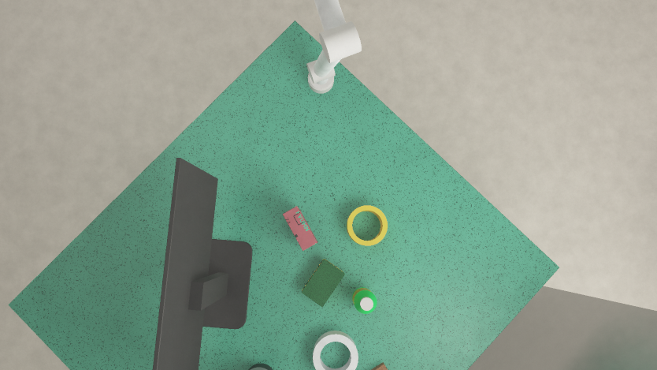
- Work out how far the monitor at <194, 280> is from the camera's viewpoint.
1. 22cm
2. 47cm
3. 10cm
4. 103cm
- 4
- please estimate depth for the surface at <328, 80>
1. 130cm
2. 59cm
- 1
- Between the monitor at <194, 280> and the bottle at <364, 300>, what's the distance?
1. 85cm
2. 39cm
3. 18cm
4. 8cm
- 2
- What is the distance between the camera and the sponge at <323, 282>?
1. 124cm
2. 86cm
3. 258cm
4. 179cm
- 1
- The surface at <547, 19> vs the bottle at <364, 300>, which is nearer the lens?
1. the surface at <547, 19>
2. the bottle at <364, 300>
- 2
